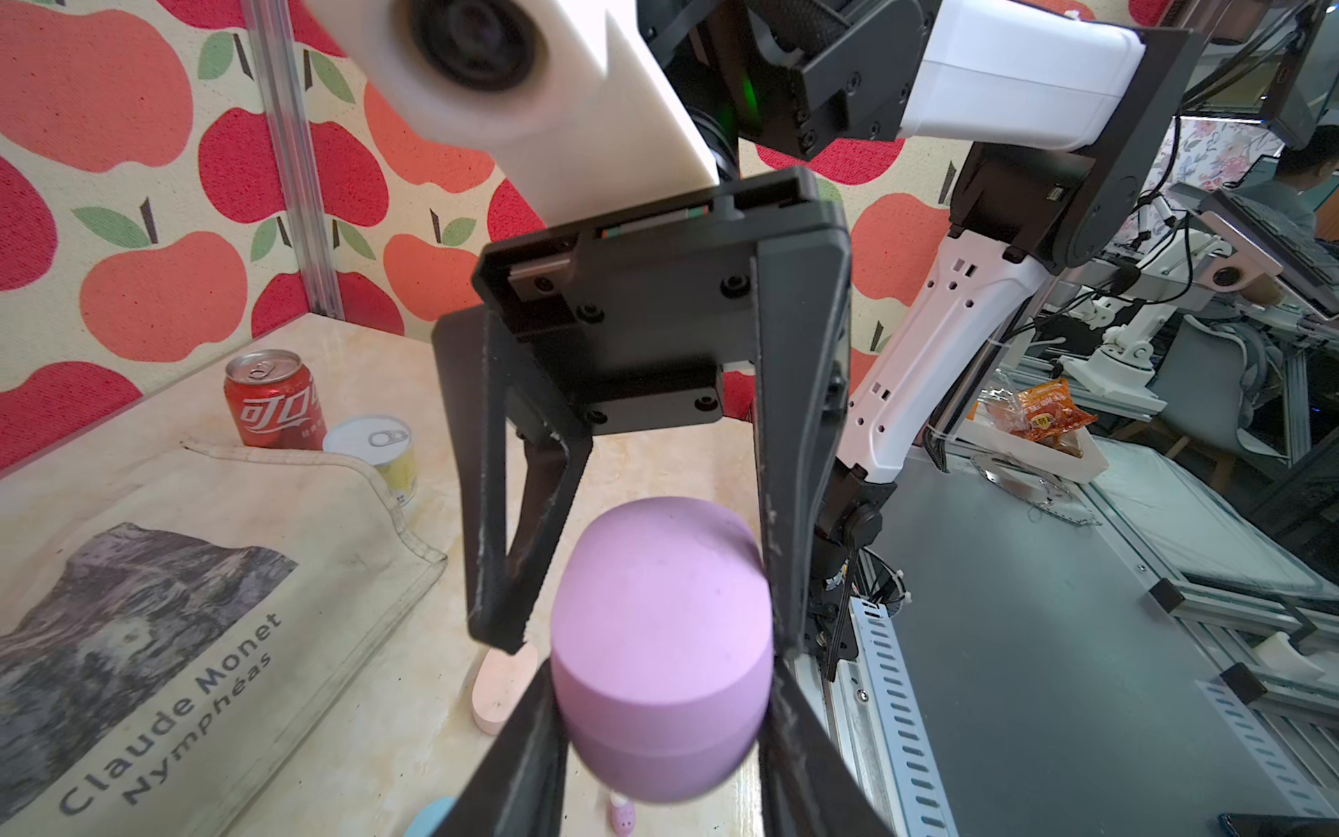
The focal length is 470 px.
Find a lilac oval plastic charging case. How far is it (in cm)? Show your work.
Location: (662, 605)
Endpoints: (551, 654), (772, 645)
Size in the image = √((772 − 551)² + (654 − 645)²) = 221 px
Physical size ≈ 3.8 cm
Distance = focal length × physical size / size in the image = 470 × 3.8 / 221 = 8.1 cm
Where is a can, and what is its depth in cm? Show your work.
Location: (267, 385)
Endpoints: (259, 350), (285, 448)
Size in the image = √((285 − 259)² + (448 − 350)²) = 101 px
Physical size ≈ 8.9 cm
Distance = focal length × physical size / size in the image = 470 × 8.9 / 101 = 41.4 cm
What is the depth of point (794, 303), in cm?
9.7
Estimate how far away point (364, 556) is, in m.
0.380
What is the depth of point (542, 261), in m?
0.123
